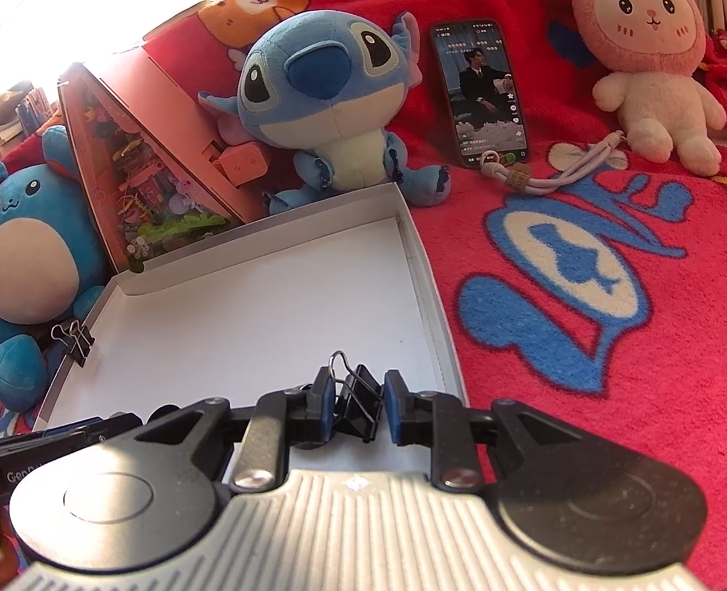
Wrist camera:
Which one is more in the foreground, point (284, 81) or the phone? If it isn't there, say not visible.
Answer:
point (284, 81)
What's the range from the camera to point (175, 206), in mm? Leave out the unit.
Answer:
292
